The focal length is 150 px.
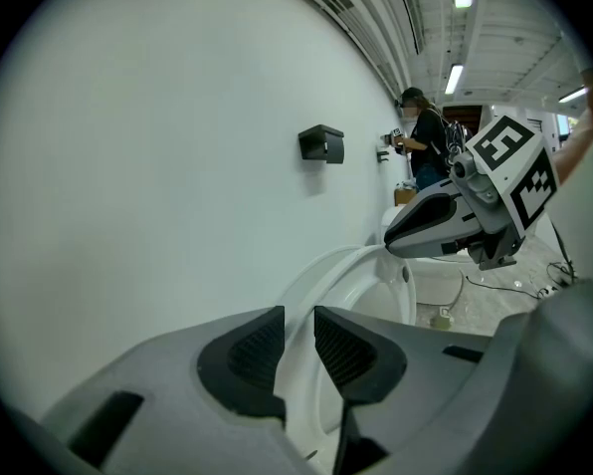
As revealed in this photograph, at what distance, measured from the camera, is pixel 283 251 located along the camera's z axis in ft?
1.694

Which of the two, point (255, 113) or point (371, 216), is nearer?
point (255, 113)

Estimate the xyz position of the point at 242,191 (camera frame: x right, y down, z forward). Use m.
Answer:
(-0.148, -0.125, 0.387)

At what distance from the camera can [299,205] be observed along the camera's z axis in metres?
0.553

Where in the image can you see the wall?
(129,178)

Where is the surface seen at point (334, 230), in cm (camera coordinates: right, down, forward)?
(19.5, -3.5, 75.3)

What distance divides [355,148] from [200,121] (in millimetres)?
924

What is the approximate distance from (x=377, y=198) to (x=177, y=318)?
1.566 metres

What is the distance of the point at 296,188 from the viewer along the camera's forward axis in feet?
1.736

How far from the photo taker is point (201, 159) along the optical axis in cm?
29.7

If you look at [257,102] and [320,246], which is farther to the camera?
[320,246]

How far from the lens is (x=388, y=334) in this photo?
6.4 cm

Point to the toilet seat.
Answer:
[350,268]

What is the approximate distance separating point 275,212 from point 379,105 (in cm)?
214.6

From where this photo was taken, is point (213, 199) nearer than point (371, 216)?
Yes

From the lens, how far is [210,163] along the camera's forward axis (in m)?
0.314

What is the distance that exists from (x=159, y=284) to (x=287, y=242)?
39.0cm

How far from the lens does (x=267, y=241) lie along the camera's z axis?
46.5 cm

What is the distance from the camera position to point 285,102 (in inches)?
17.20
